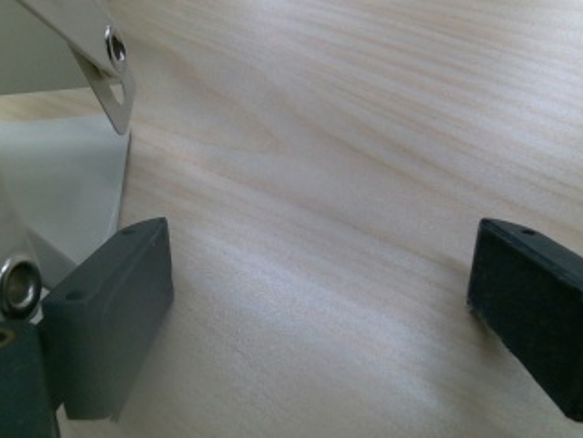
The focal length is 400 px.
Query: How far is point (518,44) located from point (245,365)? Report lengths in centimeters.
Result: 15.6cm.
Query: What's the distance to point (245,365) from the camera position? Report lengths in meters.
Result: 0.098m.
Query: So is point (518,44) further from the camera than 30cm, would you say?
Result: No.
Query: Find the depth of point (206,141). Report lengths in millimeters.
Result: 132mm.
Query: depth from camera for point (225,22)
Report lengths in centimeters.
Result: 16.1cm.
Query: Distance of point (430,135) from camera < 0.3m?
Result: Yes.
